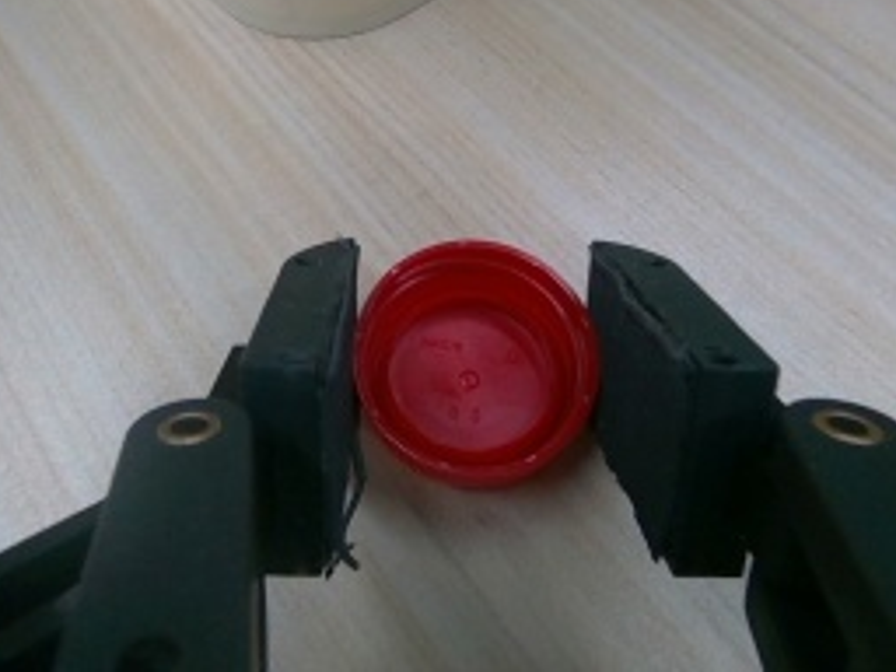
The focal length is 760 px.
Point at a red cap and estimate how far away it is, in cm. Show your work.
Position in the image: (477, 365)
Opposite edges: (477, 243), (477, 484)
Apparent size = 484 − 243 = 241 px
Real size ≈ 3.0 cm
Distance = focal length × real size / apparent size = 760 × 3.0 / 241 = 9.5 cm
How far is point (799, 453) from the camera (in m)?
0.063
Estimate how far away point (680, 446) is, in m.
0.070
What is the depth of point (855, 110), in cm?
13.4
